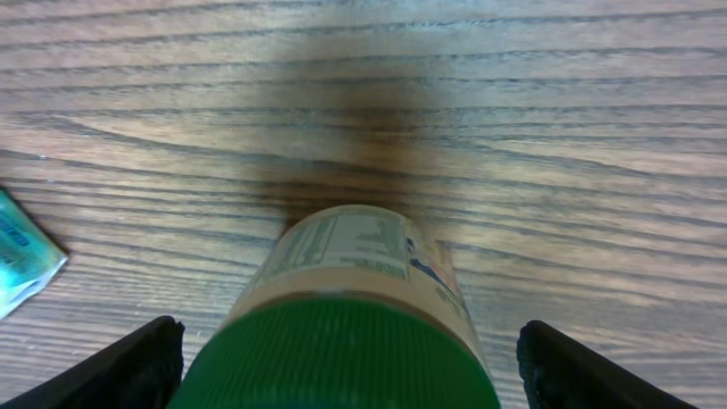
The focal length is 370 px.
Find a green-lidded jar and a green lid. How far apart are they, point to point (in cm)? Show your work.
Green-lidded jar: pixel (347, 334), depth ≈ 5.9 cm
Green lid: pixel (329, 352), depth ≈ 5.5 cm
Offset across the image ≈ 0.3 cm
Depth offset = 5.9 - 5.5 = 0.4 cm
Straight-line distance = sqrt(offset across the image^2 + depth offset^2) = sqrt(0.3^2 + 0.4^2) = 0.5 cm
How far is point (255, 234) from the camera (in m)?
0.133
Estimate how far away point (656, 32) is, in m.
0.106
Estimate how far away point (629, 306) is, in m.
0.132
